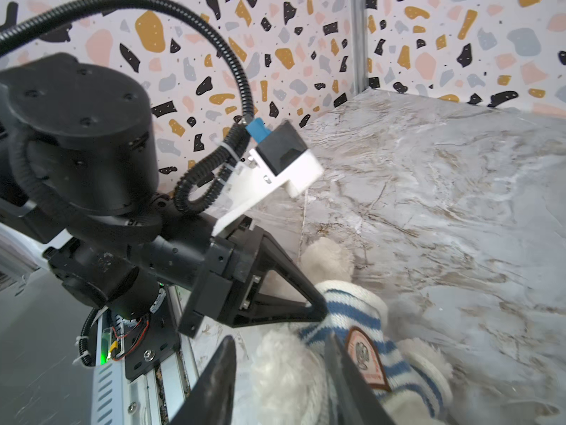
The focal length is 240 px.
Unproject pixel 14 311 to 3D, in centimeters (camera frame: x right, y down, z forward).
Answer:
(-51.1, 17.5, 44.9)

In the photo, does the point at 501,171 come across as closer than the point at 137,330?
No

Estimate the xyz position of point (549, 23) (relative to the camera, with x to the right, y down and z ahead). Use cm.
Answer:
(46.4, -30.8, 42.0)

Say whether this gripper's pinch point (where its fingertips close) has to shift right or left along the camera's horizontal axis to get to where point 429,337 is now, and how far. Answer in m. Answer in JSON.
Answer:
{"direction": "right", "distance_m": 0.156}

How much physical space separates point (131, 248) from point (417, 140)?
1.750ft

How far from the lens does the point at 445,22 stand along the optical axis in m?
0.536

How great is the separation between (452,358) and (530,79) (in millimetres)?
546

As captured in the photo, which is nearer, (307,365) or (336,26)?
(307,365)

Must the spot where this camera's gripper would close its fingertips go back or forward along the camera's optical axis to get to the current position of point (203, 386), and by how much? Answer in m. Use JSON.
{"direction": "back", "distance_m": 0.026}

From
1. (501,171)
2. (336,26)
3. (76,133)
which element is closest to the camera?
(76,133)

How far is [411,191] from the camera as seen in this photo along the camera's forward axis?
1.329 ft

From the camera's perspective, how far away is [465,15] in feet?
1.652

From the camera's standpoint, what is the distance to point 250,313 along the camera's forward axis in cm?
18.1

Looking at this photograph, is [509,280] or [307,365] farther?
[509,280]

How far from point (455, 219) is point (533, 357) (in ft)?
0.550

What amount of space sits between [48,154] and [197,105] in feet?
1.769

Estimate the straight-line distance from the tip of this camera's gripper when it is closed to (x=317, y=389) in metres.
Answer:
0.067

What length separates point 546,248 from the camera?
0.942ft

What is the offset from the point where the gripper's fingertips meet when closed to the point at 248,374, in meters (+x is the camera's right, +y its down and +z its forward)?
(-0.037, 0.123, 0.179)

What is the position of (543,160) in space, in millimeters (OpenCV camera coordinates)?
(407, -77, 379)

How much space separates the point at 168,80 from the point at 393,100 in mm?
571

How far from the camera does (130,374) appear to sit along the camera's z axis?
30.0 centimetres

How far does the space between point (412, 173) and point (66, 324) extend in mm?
638

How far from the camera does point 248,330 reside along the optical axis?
30.9cm

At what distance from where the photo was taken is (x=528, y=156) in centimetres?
39.3

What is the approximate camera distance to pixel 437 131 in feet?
1.654

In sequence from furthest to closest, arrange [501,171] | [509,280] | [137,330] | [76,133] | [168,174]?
[168,174] → [501,171] → [137,330] → [509,280] → [76,133]
